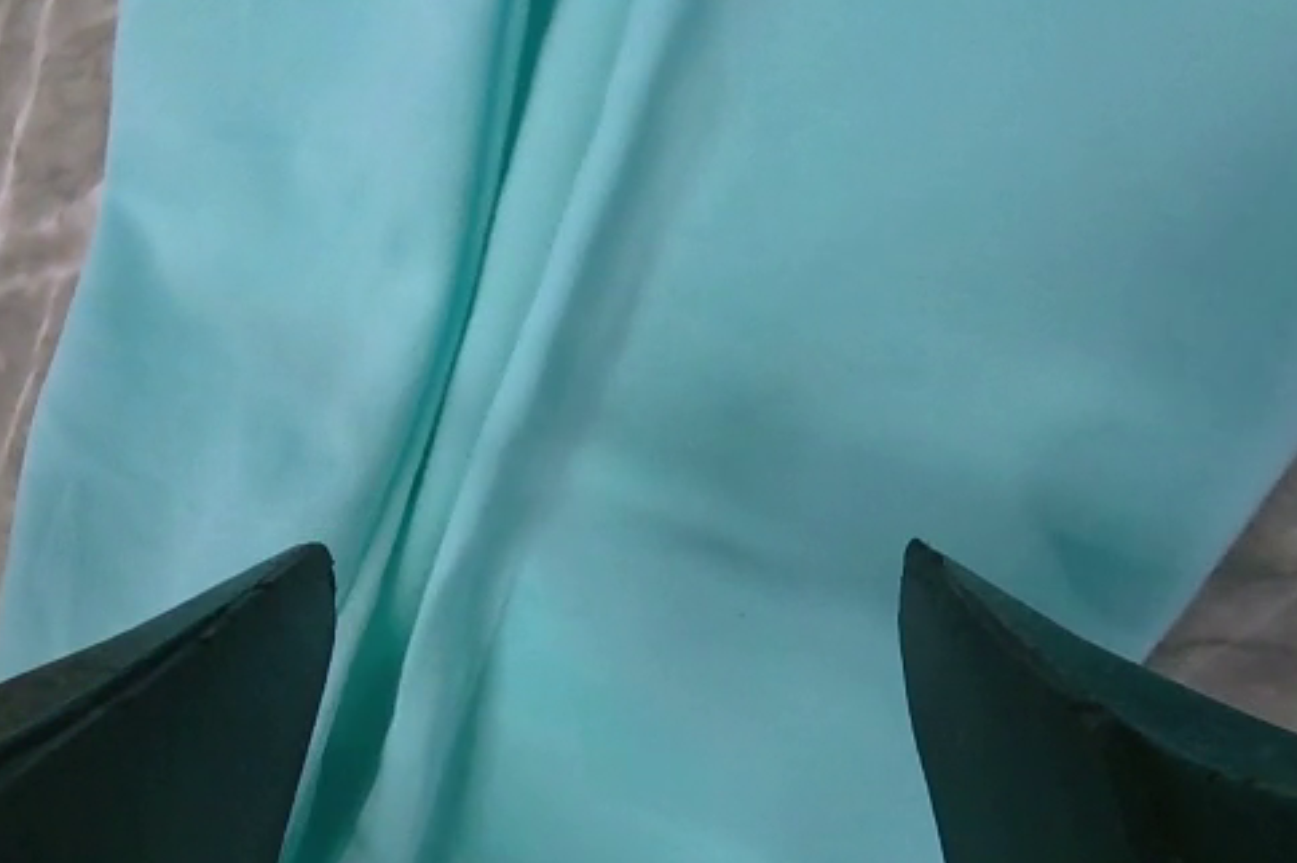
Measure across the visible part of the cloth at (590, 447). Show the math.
Real span ≈ 24.2 cm
Edges: (30, 447), (1295, 447)
Span in pixels = 1295 - 30 = 1265 px
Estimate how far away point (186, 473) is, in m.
0.218
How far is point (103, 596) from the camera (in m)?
0.232
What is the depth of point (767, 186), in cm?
17.4
